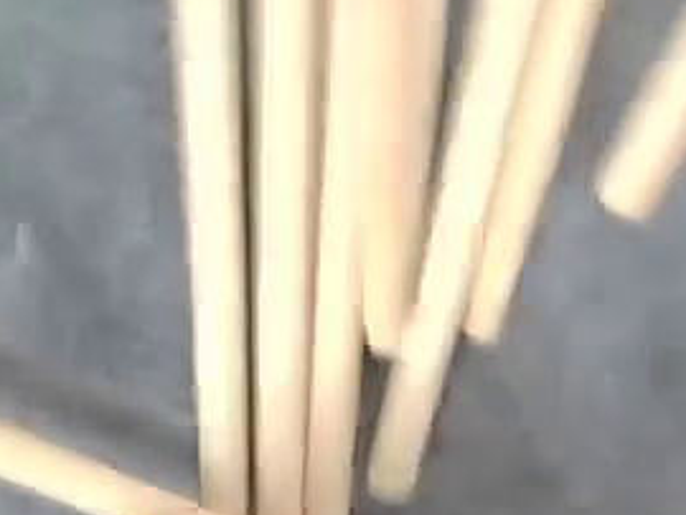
The distance from the camera to the spot at pixel (608, 422) comes out to 14 cm.
The distance from the camera to the spot at pixel (26, 455) comes out to 13 cm.
The distance from the camera to the spot at pixel (105, 64) comes out to 12 cm.
The distance from the camera to the spot at pixel (163, 318) comes out to 13 cm.
